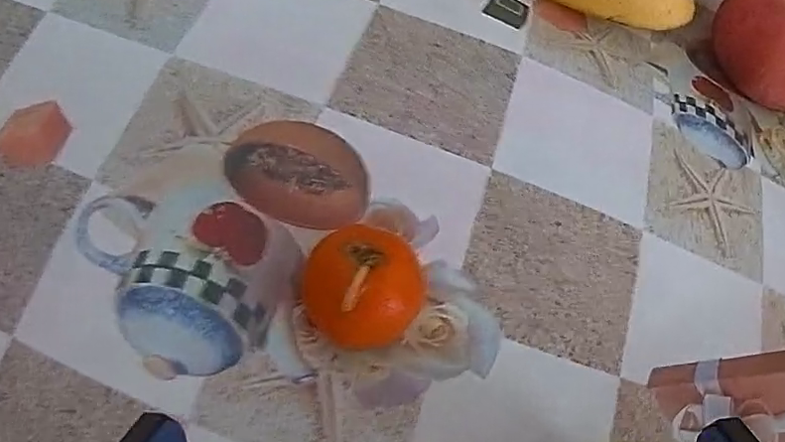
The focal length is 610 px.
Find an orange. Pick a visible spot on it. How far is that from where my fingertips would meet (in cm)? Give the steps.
Where the fingertips would meet: at (434, 399), depth ≈ 13.1 cm
Orange: at (361, 273), depth ≈ 16.7 cm
Ahead = object depth - fingertip depth = 16.7 - 13.1 = 3.6 cm
Right of the fingertips ≈ -2.0 cm
Down from the fingertips ≈ -2.6 cm
Distance = √(ahead² + right² + down²) = √(3.6² + (-2.0)² + (-2.6)²) = 4.9 cm
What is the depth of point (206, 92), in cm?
21.4
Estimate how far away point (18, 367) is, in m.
0.156
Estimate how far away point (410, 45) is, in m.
0.245
